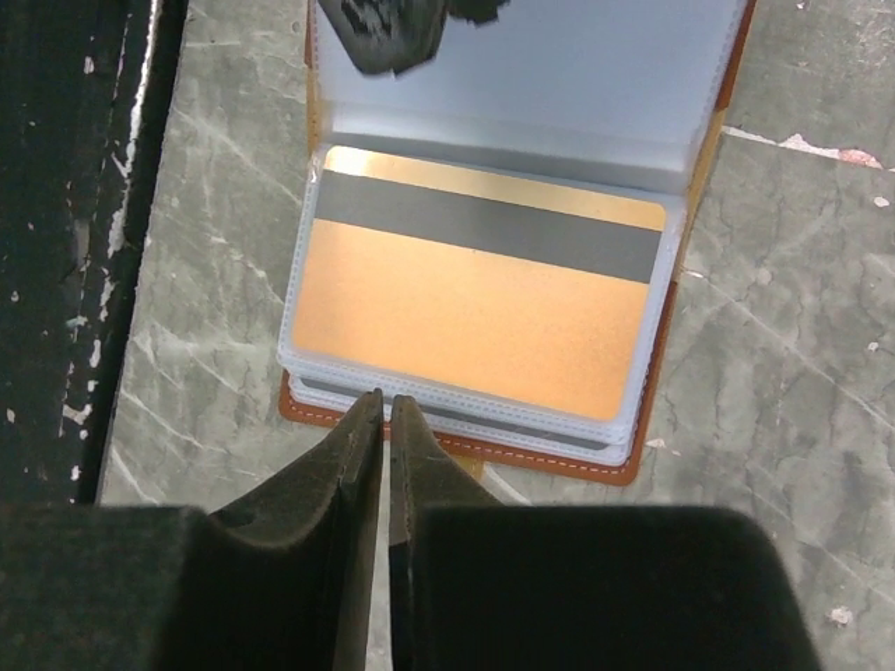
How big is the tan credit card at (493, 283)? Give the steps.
Real span ~ 8.6 cm
Endpoints: (308, 245), (642, 315)
Span in the image = sqrt((642 - 308)**2 + (315 - 245)**2) = 341 px
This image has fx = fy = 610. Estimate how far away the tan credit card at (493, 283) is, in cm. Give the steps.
Distance from the camera = focal length * real span / span in the image = 610 * 8.6 / 341 = 15.4 cm
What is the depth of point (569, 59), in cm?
14.0
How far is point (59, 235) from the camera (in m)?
0.193
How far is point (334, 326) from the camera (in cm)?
16.0
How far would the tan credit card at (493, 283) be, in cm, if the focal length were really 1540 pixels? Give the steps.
Distance from the camera = focal length * real span / span in the image = 1540 * 8.6 / 341 = 38.8 cm
